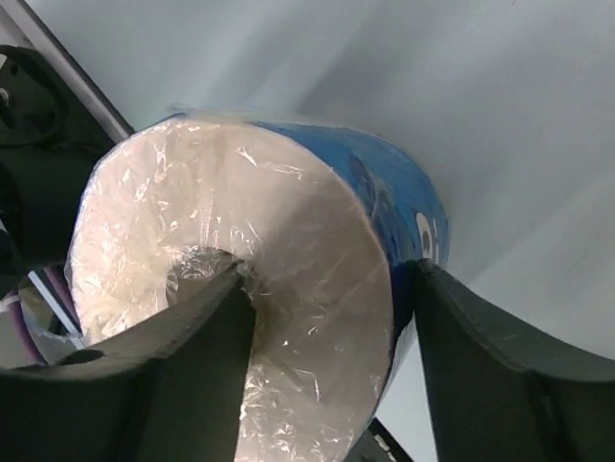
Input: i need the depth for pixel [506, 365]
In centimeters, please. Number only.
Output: 6.8
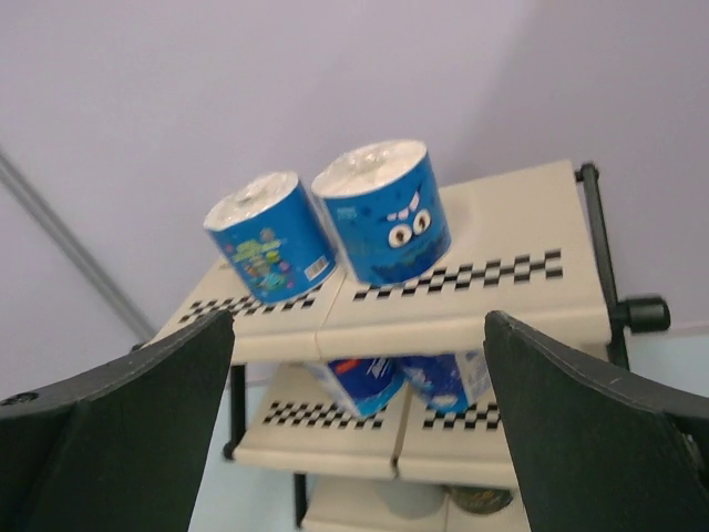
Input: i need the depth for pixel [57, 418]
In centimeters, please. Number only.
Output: 6.3
